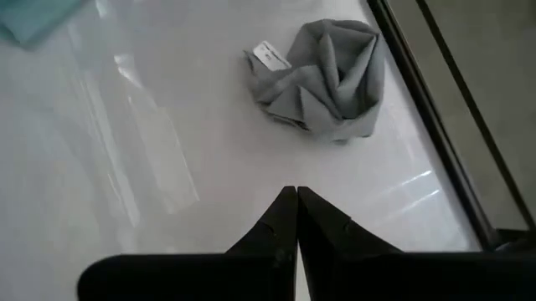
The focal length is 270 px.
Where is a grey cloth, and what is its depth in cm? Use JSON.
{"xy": [322, 95], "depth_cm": 32.3}
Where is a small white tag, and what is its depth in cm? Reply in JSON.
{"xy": [265, 51], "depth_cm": 35.9}
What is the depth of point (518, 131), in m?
1.724
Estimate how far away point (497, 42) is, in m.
1.872
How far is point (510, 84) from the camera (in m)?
1.805
